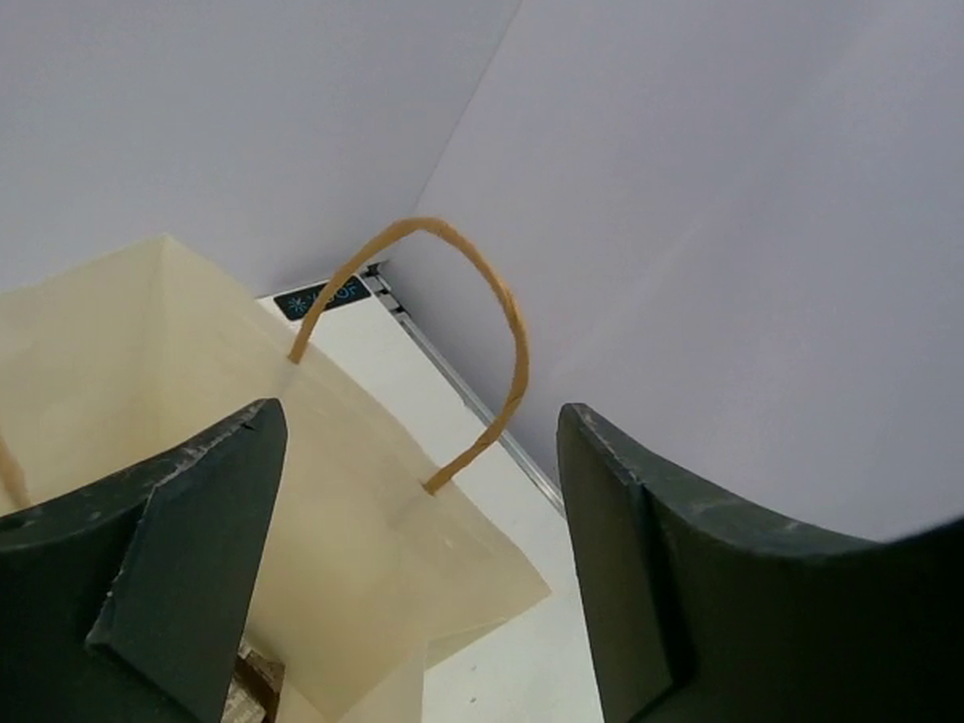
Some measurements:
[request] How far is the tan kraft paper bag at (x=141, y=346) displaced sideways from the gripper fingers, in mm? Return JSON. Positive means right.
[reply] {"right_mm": -135}
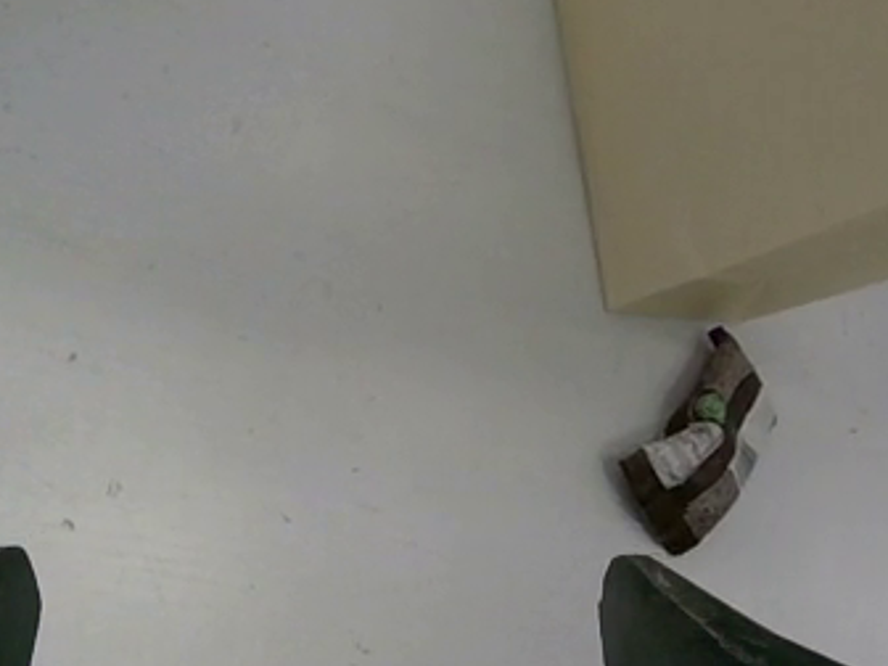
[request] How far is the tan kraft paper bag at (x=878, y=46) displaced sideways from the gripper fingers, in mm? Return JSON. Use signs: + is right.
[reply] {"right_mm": 204}
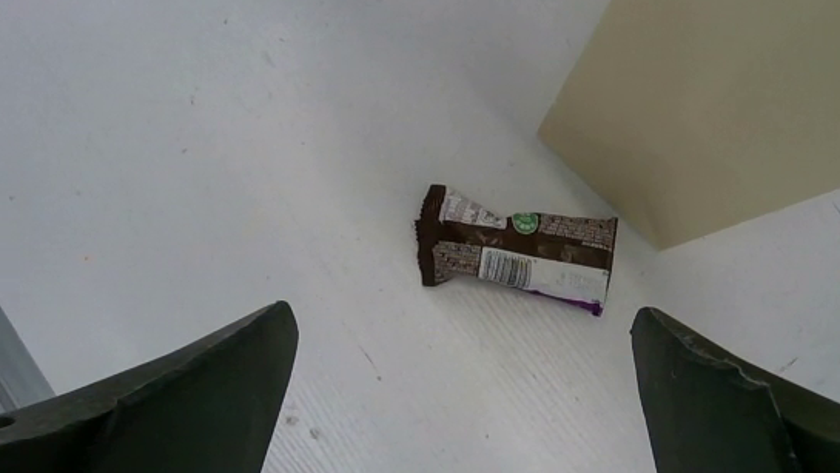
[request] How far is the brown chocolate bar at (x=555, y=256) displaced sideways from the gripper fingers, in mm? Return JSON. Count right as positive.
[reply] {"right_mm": 45}
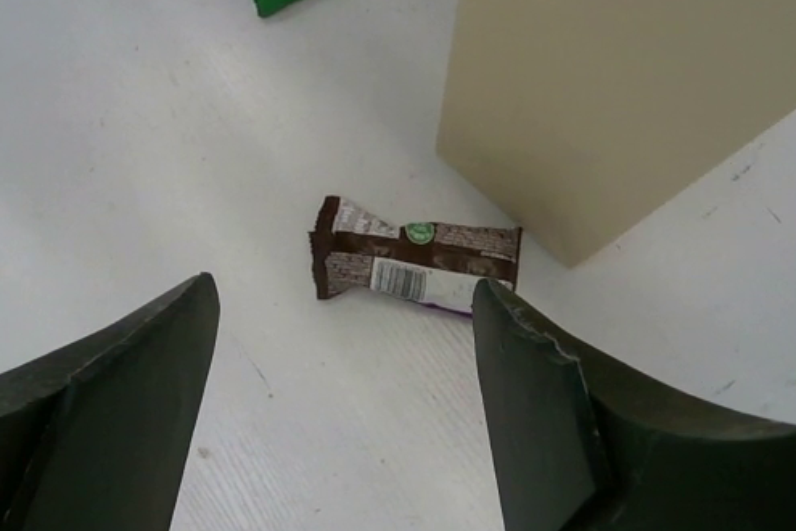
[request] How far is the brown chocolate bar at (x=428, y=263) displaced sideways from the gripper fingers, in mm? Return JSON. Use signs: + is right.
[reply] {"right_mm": 38}
